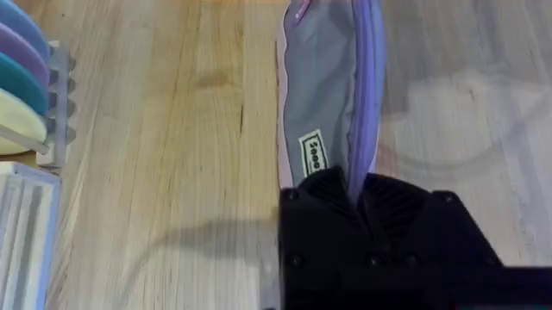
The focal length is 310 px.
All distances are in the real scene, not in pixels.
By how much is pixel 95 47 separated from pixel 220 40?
0.128m

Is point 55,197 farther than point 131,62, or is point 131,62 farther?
point 131,62

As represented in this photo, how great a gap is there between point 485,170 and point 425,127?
6.0 cm

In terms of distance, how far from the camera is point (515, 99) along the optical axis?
0.937ft

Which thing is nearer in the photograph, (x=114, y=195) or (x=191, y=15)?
(x=114, y=195)

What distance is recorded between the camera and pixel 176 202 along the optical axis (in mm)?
268

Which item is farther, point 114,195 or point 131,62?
point 131,62

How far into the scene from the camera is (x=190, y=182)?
0.896 ft

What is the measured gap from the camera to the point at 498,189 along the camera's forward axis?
0.262 m

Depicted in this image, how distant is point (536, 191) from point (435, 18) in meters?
0.186

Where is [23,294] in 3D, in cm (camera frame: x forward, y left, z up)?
(24.2, 19.2, -10.5)

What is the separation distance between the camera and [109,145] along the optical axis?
0.287 m

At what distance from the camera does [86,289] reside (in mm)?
250

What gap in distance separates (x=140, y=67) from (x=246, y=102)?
11.4 cm

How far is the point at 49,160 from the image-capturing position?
27.0 cm

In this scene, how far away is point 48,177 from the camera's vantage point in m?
0.262

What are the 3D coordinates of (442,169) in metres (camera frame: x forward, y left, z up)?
(0.269, -0.145, -0.009)
